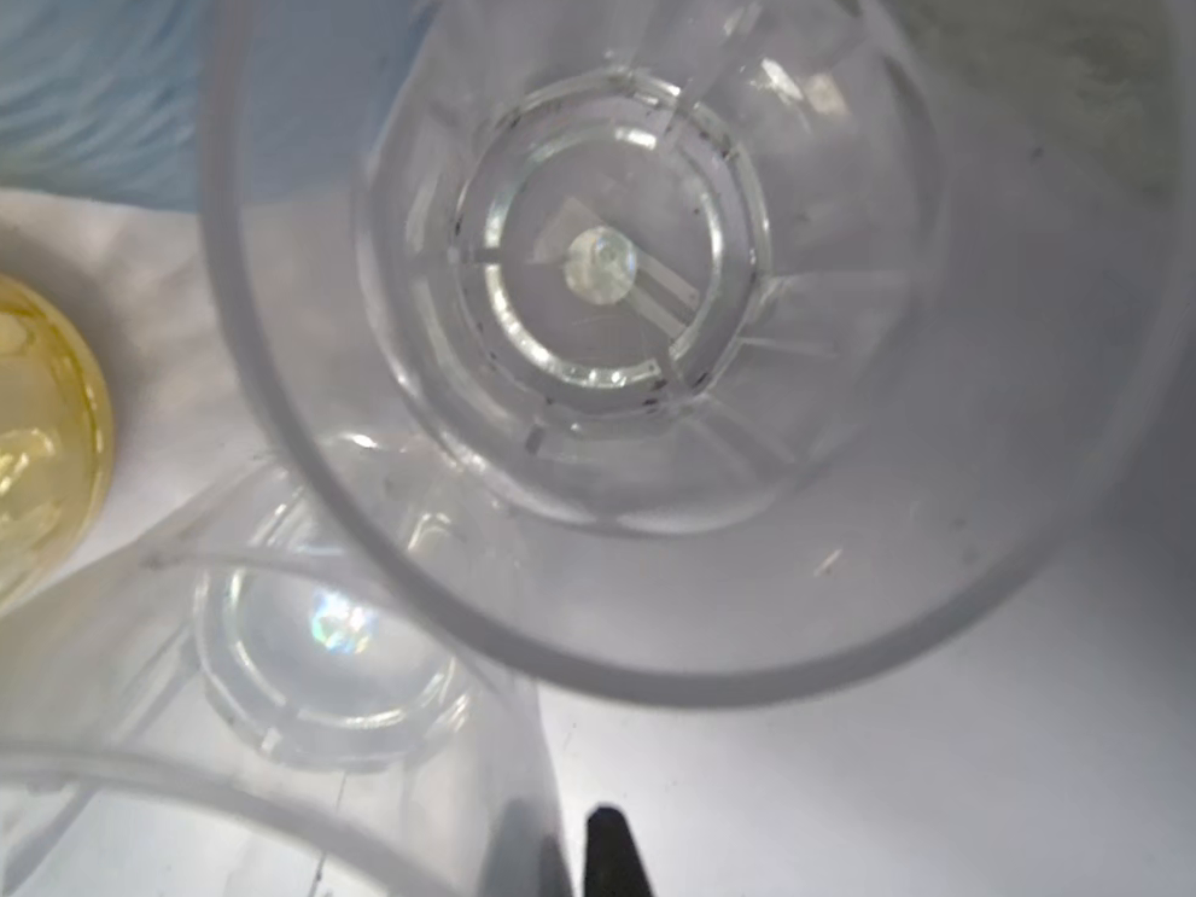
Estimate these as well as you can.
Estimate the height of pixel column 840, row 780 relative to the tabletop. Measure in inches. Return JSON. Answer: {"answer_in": 0.0}
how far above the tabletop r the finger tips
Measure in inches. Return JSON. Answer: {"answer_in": 2.5}
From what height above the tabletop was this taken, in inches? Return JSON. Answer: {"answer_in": 6.1}
